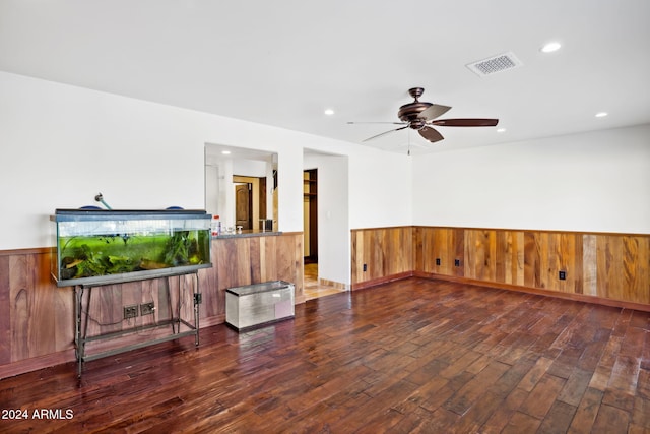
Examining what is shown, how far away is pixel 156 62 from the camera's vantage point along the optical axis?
250 centimetres

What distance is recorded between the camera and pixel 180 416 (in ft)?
6.81

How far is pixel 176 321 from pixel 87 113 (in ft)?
6.63

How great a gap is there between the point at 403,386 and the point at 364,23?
7.93 ft

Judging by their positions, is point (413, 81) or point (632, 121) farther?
point (632, 121)

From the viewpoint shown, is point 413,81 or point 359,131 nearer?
point 413,81

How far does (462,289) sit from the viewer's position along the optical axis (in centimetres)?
540

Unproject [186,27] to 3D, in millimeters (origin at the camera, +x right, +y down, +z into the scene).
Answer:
(-839, -1143, 2047)

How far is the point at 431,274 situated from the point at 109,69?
18.3 feet

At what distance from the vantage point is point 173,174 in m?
3.42

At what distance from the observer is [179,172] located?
3.46m

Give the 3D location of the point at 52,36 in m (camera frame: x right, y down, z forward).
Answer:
(-1.70, -1.13, 2.11)

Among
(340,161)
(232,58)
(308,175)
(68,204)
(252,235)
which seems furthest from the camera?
(308,175)

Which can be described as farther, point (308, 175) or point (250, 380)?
point (308, 175)

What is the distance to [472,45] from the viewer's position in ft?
7.38

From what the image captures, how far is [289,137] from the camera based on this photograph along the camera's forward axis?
4.47m

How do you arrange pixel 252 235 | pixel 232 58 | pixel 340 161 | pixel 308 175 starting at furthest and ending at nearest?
1. pixel 308 175
2. pixel 340 161
3. pixel 252 235
4. pixel 232 58

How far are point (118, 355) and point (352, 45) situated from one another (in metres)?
3.19

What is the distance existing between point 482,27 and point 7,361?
410 cm

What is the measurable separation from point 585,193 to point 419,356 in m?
3.66

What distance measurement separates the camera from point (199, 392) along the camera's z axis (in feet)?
7.66

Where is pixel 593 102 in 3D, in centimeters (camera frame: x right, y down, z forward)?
(271, -116, 341)

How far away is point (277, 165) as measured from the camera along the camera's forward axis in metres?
4.33
